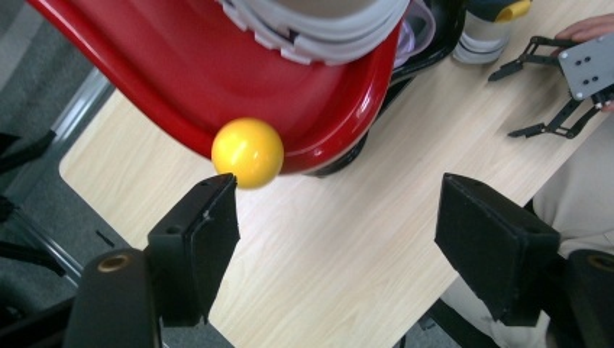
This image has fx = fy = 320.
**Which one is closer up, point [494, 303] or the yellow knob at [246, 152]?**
point [494, 303]

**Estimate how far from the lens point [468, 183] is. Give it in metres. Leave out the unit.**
0.090

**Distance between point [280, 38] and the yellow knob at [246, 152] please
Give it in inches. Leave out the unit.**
2.1

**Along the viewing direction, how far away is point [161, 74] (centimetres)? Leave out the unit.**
14.7

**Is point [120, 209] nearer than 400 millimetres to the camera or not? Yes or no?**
no

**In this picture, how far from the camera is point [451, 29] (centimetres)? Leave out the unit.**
34.8

